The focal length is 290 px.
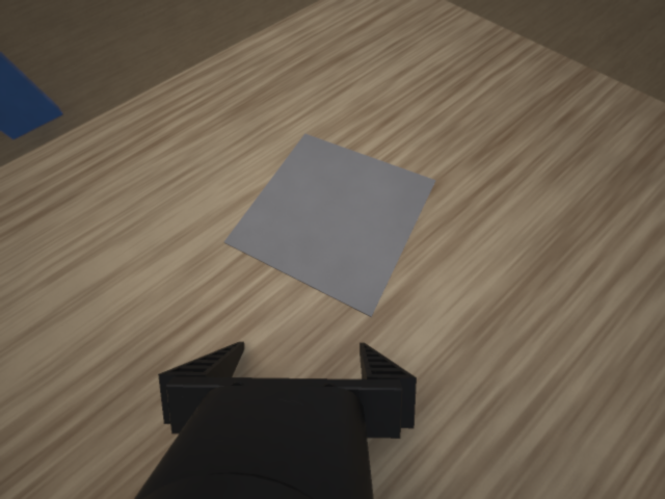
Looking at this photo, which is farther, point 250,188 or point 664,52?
point 664,52

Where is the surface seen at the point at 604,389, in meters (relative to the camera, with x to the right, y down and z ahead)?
(0.135, 0.069, 0.143)

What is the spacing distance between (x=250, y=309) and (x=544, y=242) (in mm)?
184

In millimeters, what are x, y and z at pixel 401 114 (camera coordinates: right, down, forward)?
(55, -108, 230)

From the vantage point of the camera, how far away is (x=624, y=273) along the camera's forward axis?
0.166m

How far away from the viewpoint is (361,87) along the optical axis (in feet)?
0.808

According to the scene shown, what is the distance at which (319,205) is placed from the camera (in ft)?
0.642

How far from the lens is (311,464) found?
0.072 m

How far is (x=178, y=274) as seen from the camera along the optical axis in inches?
7.17

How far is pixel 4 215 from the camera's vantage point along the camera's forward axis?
21.0 centimetres

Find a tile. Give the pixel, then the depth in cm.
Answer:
(334,220), 19.0 cm

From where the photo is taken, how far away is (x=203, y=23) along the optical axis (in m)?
1.789

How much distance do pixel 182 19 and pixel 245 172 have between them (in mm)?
2312

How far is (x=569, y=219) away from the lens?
183 millimetres

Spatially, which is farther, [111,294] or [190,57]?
[190,57]

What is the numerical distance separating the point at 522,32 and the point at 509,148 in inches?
77.65

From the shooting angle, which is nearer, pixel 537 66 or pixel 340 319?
pixel 340 319

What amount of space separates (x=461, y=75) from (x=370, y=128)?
9.9 cm
